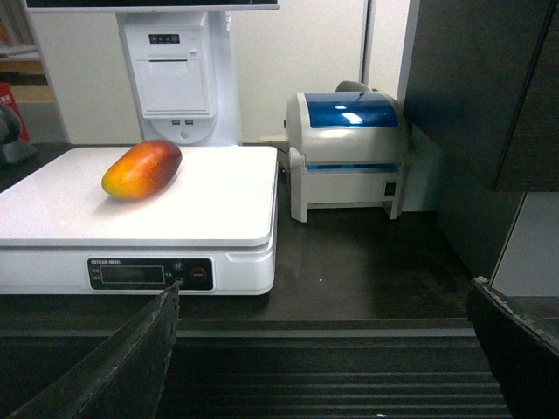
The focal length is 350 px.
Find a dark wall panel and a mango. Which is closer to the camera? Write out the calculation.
Dark wall panel: at (489, 104), depth ≈ 27.4 cm
Mango: at (141, 168), depth ≈ 40.9 cm
Compare the depths: 27.4 < 40.9
Closer to the camera: dark wall panel
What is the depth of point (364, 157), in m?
0.495
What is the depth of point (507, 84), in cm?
25.1
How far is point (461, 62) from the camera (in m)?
0.319
